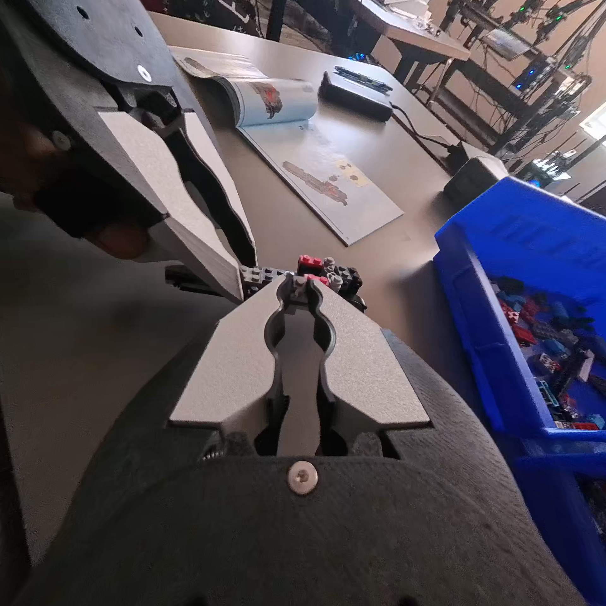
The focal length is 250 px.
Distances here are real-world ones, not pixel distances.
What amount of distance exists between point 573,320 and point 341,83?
0.49 meters

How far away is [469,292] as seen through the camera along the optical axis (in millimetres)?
230

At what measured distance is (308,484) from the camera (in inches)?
2.09

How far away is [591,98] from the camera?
241.9 centimetres

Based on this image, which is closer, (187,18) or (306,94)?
(306,94)

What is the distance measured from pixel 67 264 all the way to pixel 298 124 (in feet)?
1.07

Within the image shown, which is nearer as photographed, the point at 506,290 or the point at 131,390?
the point at 131,390

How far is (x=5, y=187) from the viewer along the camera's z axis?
4.89 inches

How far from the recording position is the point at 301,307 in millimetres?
167

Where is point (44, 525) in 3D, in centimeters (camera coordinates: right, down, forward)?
(-11.1, 9.6, 10.9)

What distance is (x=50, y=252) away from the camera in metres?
0.16

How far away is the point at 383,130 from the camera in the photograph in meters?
0.45

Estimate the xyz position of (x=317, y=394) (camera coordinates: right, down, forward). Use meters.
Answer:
(0.010, 0.064, 0.178)

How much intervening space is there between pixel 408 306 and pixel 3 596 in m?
0.29

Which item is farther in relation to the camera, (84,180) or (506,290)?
(506,290)

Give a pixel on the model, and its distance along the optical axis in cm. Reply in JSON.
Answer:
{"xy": [328, 275], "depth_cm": 16.5}

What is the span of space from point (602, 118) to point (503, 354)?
3928mm

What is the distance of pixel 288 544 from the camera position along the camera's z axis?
42 millimetres
